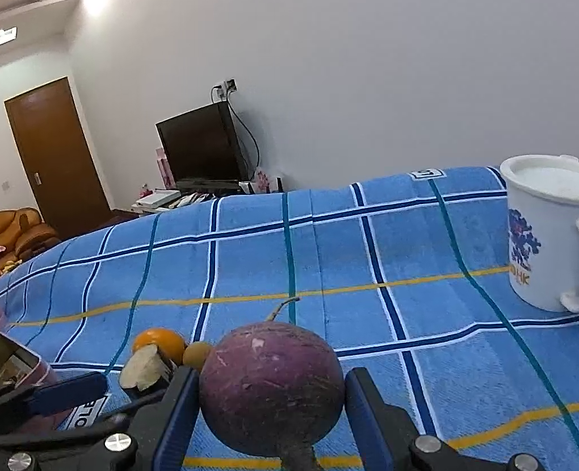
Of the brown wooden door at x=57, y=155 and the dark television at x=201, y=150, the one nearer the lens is the dark television.
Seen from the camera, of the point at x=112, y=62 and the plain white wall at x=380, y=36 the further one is the point at x=112, y=62.
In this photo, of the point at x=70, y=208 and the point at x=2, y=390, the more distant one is the point at x=70, y=208.
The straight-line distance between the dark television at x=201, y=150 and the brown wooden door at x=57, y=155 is 2.88m.
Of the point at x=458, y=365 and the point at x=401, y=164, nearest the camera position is the point at x=458, y=365.
